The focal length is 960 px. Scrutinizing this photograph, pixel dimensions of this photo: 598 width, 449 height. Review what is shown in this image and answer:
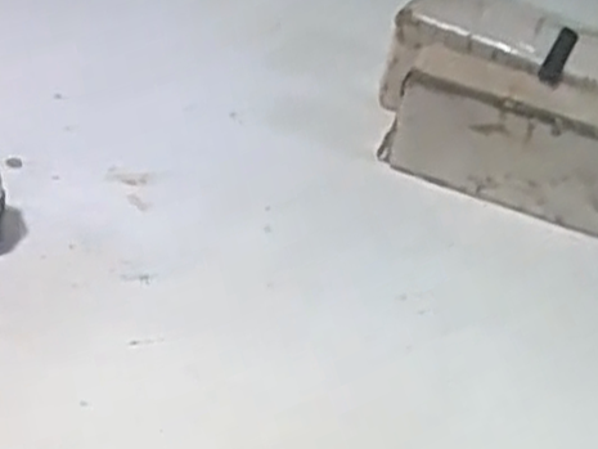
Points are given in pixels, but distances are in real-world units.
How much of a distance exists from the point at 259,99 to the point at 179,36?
4.62 inches

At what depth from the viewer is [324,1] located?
119.1 cm

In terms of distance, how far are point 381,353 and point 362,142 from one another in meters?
0.272

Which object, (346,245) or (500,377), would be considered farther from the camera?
(346,245)

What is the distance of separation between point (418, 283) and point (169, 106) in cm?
30.0

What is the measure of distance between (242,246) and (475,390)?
219 mm

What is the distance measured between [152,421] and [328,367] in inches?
5.19

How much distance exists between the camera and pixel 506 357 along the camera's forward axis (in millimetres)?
701

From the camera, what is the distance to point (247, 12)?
3.532 feet

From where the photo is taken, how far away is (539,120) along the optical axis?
31.23 inches

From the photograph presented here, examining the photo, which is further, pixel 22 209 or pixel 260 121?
pixel 260 121

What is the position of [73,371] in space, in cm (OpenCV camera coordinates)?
(-15.5, 10.1, 65.4)

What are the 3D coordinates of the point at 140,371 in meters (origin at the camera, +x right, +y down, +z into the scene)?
(-0.109, 0.101, 0.660)

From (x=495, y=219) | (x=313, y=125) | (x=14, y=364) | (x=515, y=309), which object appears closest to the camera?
(x=14, y=364)

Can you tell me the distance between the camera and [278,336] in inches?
27.77

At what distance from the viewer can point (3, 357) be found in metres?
0.665

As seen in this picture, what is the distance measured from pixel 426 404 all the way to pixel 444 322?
8.7 cm

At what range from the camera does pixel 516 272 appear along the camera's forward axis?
0.783 metres

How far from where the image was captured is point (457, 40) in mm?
876

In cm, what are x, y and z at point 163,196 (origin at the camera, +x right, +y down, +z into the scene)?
(-11.5, -2.4, 81.3)

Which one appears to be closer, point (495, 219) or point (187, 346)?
point (187, 346)

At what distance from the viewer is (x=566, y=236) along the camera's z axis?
830 millimetres

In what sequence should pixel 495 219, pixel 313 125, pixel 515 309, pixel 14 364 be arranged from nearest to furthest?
pixel 14 364, pixel 515 309, pixel 495 219, pixel 313 125
